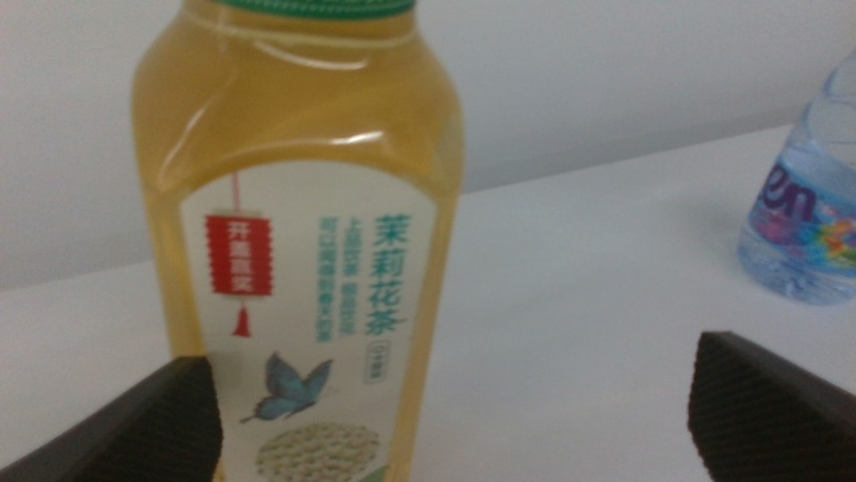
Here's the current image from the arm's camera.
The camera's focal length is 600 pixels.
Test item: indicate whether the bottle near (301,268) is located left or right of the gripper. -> left
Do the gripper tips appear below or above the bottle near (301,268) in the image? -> below
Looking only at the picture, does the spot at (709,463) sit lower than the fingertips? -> yes
